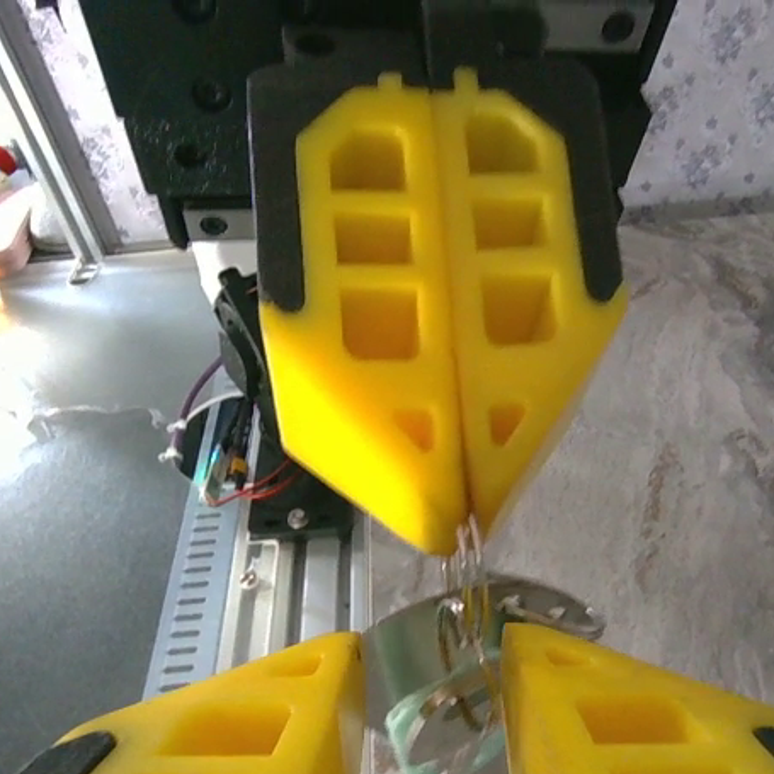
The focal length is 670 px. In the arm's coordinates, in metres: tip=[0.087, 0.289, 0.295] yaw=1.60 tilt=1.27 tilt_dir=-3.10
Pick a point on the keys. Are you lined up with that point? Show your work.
Keys: pixel (427, 728)
Spot straight below the gripper: (433, 660)
Offset right in the picture ~ -0.001 m
Offset up in the picture ~ -0.006 m
Picture right, in the arm's axes = (cos(yaw), sin(yaw)) = (cos(1.60), sin(1.60)) = (-0.029, 1.000)
Picture up, in the arm's axes = (-sin(yaw), cos(yaw)) = (-1.000, -0.029)
Move = offset right * picture right + offset up * picture up = -0.001 * (-0.029, 1.000) + (-0.006) * (-1.000, -0.029) = (0.006, -0.001) m
Goal = tip + move = (0.087, 0.289) + (0.006, -0.001) = (0.093, 0.288) m
Length of the move = sqrt(0.006**2 + (-0.001)**2) = 0.006 m
Lined up (within 0.02 m)? 0.006 < 0.02, so yes
